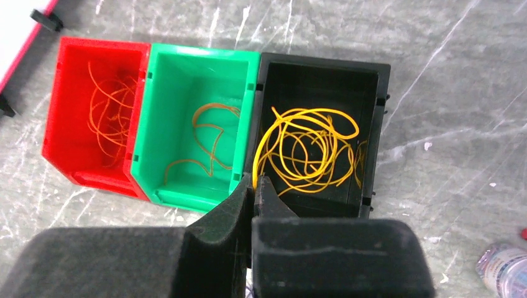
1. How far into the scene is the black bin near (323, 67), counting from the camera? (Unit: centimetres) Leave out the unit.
24.8
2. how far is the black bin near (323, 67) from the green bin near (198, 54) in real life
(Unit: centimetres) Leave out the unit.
12.6
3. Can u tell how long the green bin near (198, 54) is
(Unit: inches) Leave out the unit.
7.2
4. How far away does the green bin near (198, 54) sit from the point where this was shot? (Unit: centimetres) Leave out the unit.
27.2
